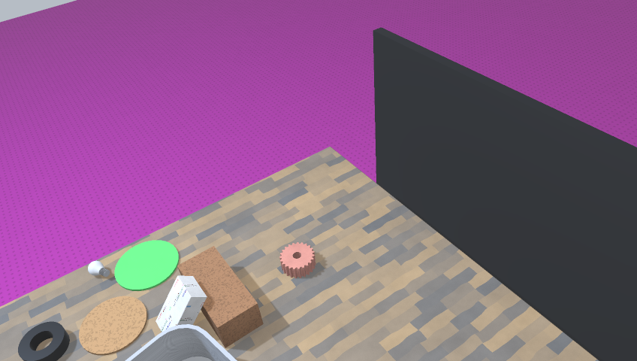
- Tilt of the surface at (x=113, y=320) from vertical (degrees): 90 degrees
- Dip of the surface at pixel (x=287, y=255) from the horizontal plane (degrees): 0 degrees
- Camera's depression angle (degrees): 40 degrees
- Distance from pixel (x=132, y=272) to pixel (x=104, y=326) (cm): 10.1 cm
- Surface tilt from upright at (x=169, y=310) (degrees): 40 degrees
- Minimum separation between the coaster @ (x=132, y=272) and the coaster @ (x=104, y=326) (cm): 1.3 cm
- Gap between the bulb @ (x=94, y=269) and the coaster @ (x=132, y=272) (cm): 0.7 cm
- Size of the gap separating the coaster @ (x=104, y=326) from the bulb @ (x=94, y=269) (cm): 4.5 cm
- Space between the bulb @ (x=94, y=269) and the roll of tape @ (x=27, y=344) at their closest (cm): 9.5 cm
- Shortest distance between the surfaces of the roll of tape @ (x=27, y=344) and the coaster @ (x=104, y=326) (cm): 1.4 cm
